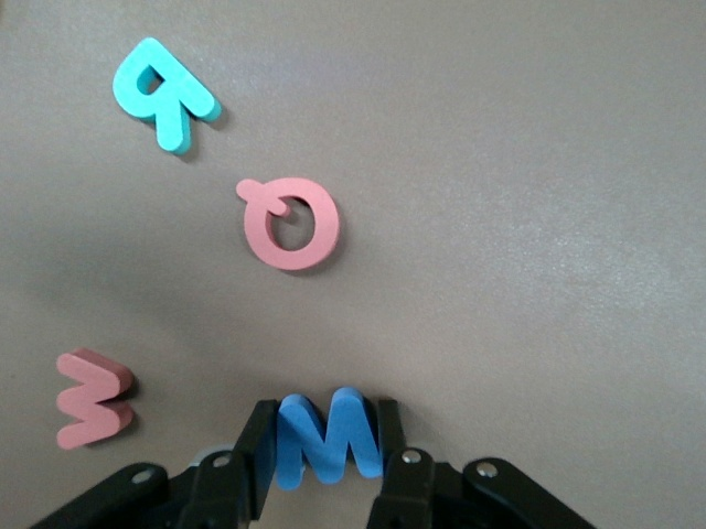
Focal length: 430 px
What is the distance between the camera and the spot at pixel <462, 316>? (Unit: centimeters) Leave out the unit. -> 15
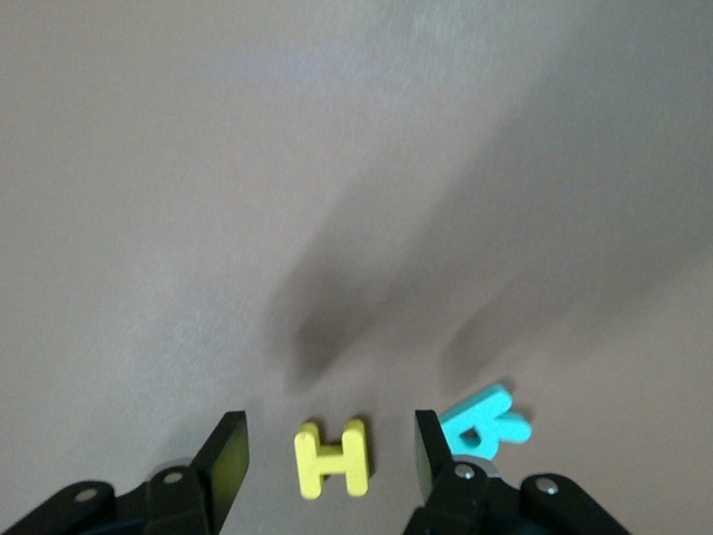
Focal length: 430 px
What is the distance between the camera and the spot at pixel <673, 152>? (Unit: centimeters) Leave out the unit. -> 16
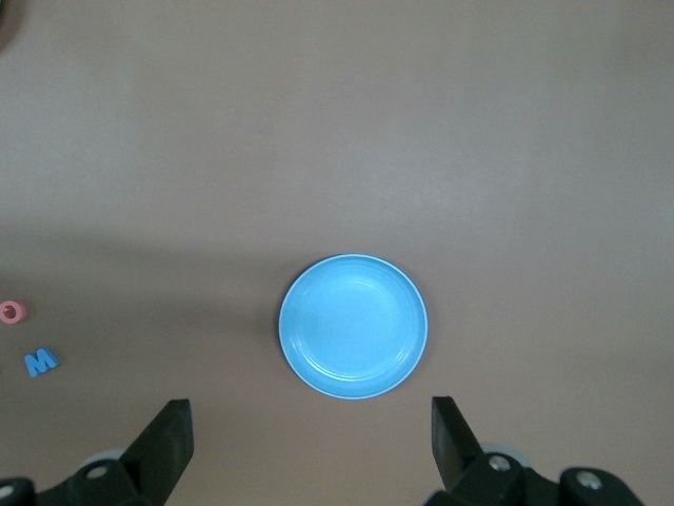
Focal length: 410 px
What is the distance between the camera and the spot at pixel <498, 422>? (Unit: centimeters) Leave out the unit. -> 58
